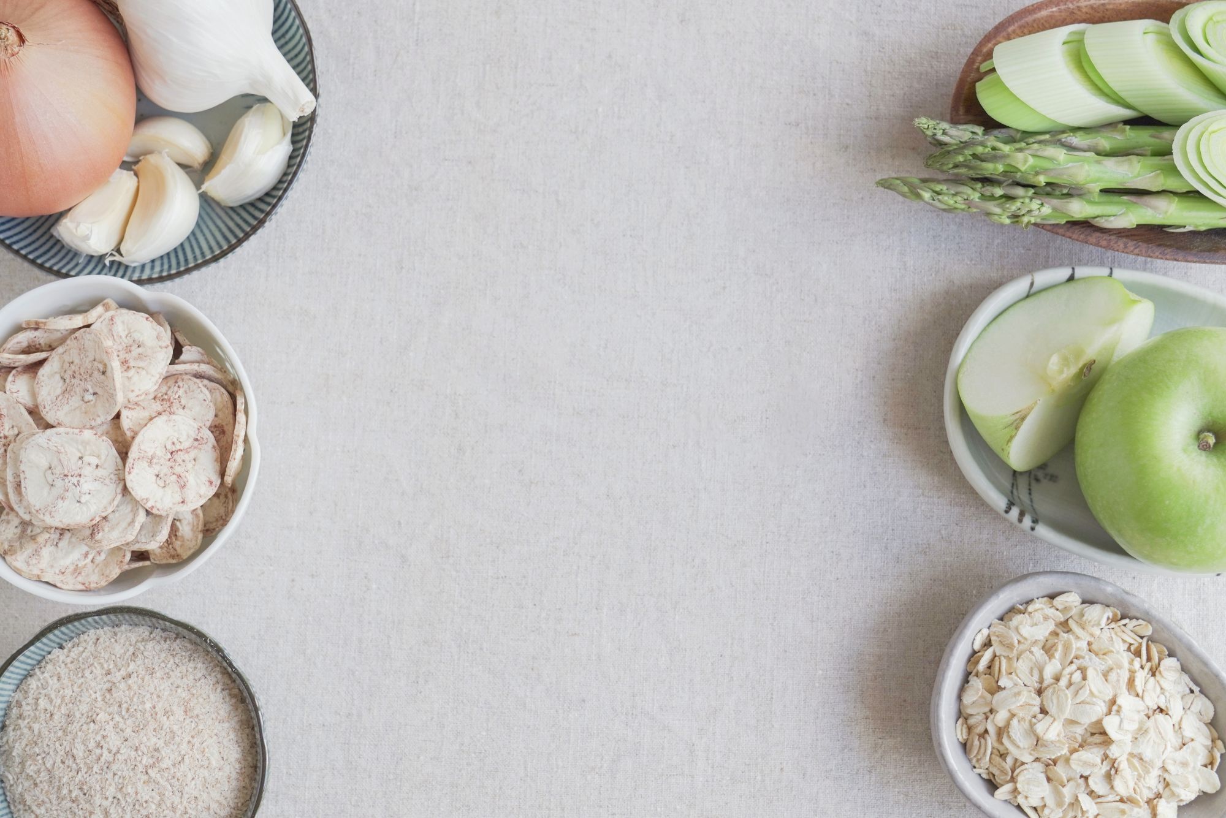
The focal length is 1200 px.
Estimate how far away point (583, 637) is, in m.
0.408
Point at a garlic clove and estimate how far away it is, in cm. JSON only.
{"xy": [158, 211], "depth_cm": 36.9}
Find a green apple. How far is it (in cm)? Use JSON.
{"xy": [1046, 364], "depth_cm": 38.7}
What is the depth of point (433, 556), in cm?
40.6
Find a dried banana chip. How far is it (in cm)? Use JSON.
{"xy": [70, 477], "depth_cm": 34.4}
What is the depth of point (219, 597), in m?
0.401
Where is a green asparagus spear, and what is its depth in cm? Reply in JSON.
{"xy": [1057, 165], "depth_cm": 38.2}
